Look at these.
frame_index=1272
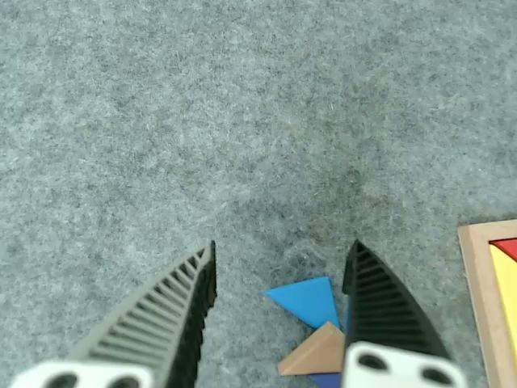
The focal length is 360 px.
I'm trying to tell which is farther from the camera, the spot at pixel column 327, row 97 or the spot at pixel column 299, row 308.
The spot at pixel column 327, row 97.
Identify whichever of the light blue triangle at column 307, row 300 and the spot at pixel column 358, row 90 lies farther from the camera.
The spot at pixel column 358, row 90.
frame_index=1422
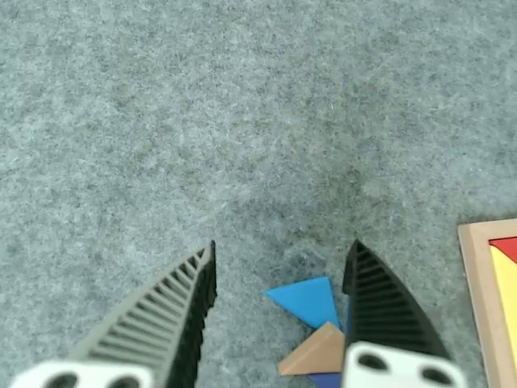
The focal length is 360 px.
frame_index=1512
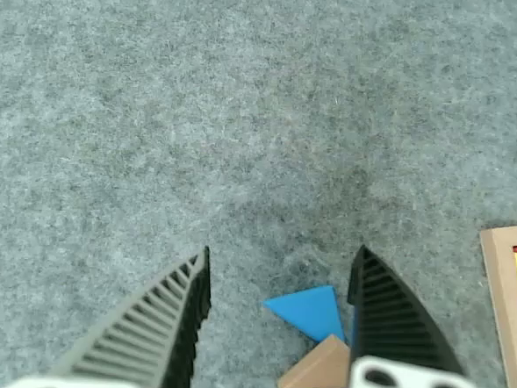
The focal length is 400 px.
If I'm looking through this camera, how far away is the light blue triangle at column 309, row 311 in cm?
Approx. 18.1 centimeters.
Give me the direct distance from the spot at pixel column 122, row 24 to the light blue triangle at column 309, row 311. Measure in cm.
Approx. 17.3 centimeters.
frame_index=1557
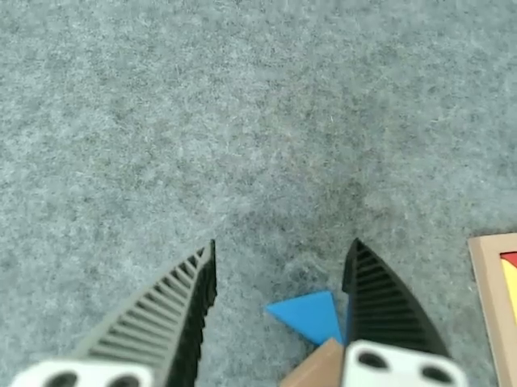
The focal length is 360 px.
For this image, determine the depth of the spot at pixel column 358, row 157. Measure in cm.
Approx. 20.3 centimeters.
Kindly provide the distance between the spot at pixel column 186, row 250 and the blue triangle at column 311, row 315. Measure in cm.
Approx. 6.9 centimeters.
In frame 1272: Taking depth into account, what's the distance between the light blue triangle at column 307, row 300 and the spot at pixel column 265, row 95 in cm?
Approx. 11.3 centimeters.
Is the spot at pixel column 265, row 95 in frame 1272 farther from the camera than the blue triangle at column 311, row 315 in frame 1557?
Yes.
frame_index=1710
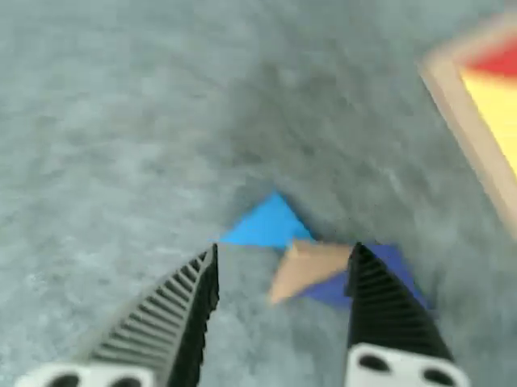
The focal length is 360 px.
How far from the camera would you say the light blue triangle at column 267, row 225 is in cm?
Approx. 17.3 centimeters.
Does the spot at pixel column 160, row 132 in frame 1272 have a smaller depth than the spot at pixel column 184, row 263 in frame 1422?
No.
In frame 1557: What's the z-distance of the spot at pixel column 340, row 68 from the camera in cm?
Approx. 21.5 centimeters.
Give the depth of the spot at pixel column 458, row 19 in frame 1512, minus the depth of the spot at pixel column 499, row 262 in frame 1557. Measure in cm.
3.6 centimeters.
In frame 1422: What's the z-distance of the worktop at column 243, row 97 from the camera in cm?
Approx. 20.5 centimeters.
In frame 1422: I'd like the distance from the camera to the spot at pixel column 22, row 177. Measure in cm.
Approx. 19.0 centimeters.
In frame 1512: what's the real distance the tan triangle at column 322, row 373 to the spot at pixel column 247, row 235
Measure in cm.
Approx. 7.0 centimeters.
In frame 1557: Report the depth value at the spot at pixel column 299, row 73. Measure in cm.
Approx. 21.2 centimeters.
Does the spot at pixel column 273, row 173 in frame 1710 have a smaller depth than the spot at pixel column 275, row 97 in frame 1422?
Yes.
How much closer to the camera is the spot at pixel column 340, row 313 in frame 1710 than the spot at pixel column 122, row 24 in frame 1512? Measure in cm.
3.0 centimeters.
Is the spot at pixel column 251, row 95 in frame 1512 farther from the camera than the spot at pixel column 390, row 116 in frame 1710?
Yes.
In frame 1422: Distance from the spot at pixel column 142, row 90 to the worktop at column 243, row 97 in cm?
Approx. 5.6 centimeters.
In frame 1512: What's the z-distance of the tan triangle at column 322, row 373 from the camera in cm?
Approx. 17.4 centimeters.
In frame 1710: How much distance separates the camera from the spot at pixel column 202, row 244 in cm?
Approx. 17.9 centimeters.
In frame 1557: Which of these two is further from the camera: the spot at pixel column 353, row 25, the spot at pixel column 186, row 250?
The spot at pixel column 353, row 25.
